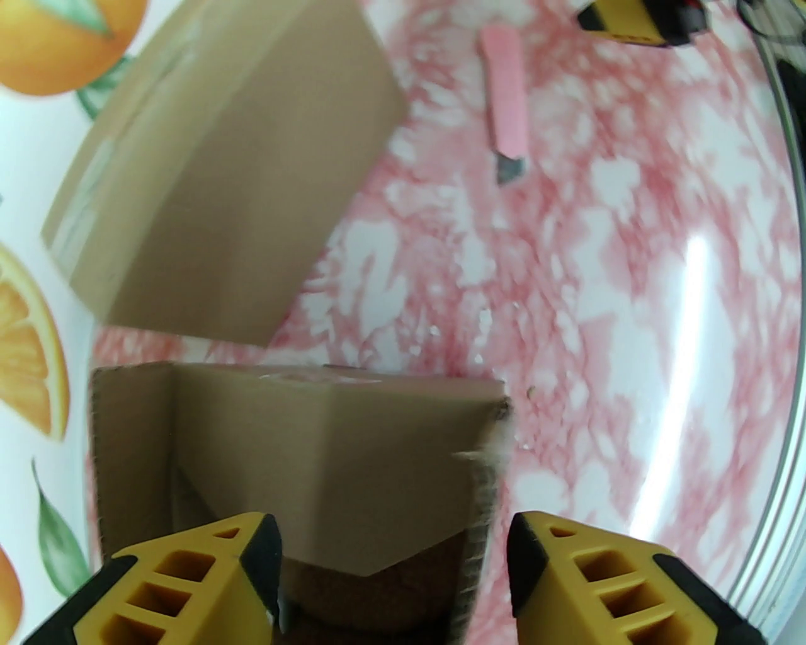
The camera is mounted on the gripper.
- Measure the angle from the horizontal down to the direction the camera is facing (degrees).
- 75 degrees
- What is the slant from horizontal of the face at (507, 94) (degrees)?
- 0 degrees
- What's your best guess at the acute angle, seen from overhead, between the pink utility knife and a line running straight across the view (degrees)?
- 87 degrees
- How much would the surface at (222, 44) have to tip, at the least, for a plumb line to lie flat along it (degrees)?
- 86 degrees
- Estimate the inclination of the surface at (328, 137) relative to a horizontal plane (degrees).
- 90 degrees
